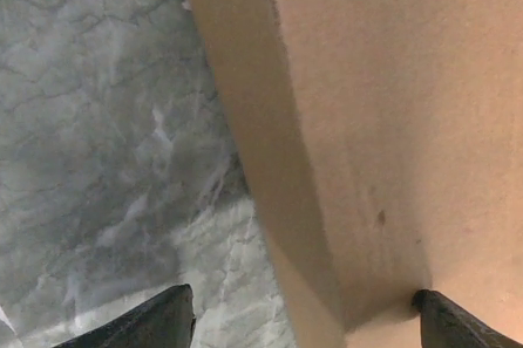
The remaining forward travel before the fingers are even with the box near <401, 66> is 0.013 m.
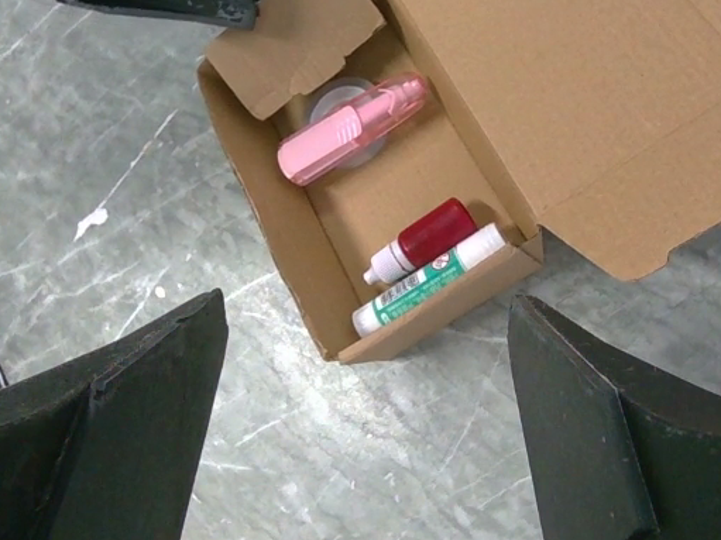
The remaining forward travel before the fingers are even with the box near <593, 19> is 0.135 m.
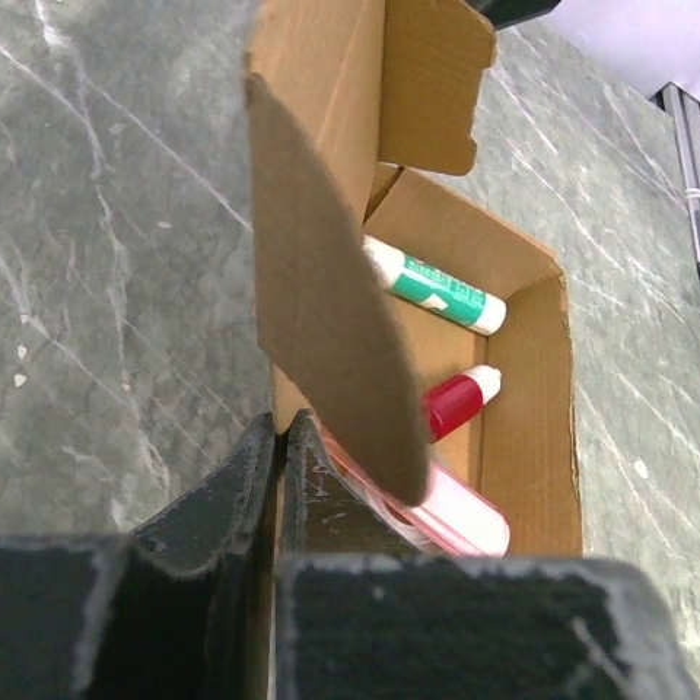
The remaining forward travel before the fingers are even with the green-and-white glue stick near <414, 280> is 0.136 m.
